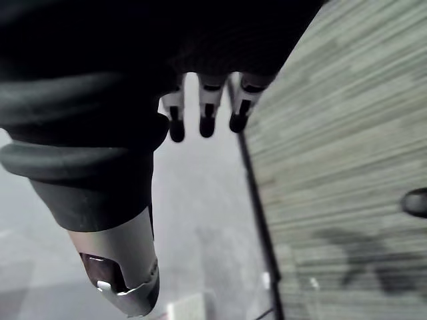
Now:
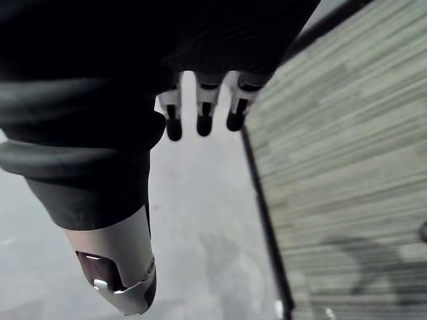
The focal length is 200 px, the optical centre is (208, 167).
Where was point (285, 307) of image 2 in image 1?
[272, 278]
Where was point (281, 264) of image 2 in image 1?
[269, 239]
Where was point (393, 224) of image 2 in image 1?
[377, 196]
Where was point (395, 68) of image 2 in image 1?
[385, 42]
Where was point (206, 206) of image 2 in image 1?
[195, 181]
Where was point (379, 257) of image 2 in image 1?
[362, 228]
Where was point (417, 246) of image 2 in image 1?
[398, 216]
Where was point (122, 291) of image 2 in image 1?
on the gripper
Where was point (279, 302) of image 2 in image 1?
[267, 274]
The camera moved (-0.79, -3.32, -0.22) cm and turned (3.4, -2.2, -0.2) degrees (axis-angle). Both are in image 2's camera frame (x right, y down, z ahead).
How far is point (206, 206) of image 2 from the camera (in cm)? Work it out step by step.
In image 1: (195, 181)
Lens distortion: small
With the camera's turn undone = (195, 181) rotated by (-3.4, 2.2, 0.2) degrees = (203, 193)
Parallax in y = 193 - 206 = -13 px
Pixels from centre = 193 - 167 = 26 px
Depth = (focal length * move down - pixels from centre * move ahead) / parallax = (200 * (-3.32) - 26 * (-0.22)) / (-13) = (-664 - (-5.72)) / (-13) = -658.28 / (-13) = 50.6 cm
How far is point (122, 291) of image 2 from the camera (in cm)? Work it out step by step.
In image 1: it moves with the camera, so can't triangulate
Depth ~ 8.2 cm
